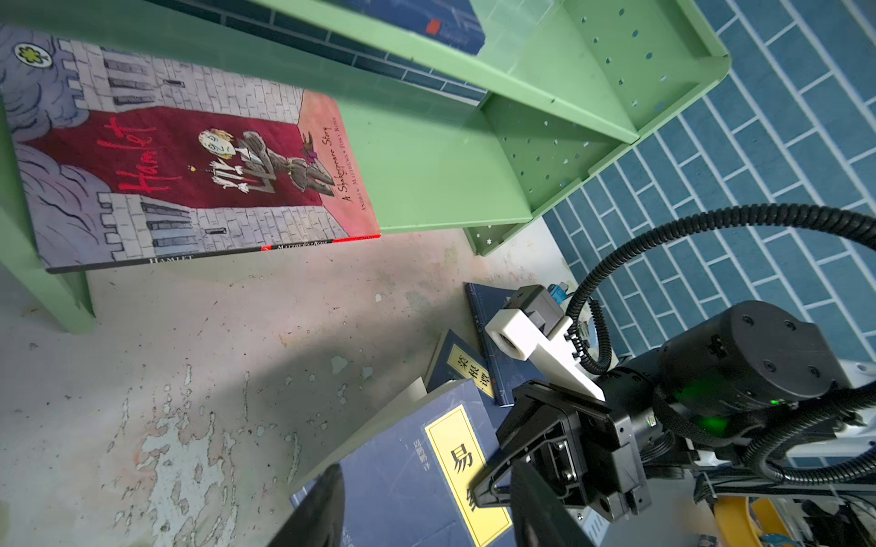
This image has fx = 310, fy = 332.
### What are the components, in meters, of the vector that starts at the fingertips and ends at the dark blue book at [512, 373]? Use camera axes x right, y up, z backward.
0.131, -0.054, -0.370

